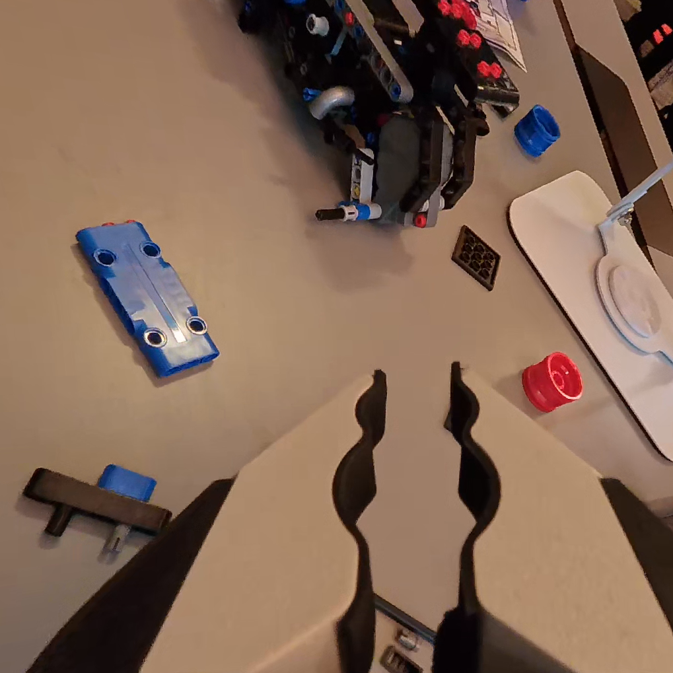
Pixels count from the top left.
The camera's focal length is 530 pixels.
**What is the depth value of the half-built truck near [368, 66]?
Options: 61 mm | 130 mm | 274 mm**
274 mm

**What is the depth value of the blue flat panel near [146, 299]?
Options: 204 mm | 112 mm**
204 mm

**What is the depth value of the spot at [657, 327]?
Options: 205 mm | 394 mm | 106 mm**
394 mm

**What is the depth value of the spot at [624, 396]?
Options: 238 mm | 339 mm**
339 mm

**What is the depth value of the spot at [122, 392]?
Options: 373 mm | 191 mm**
191 mm

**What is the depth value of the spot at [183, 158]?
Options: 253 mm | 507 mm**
253 mm

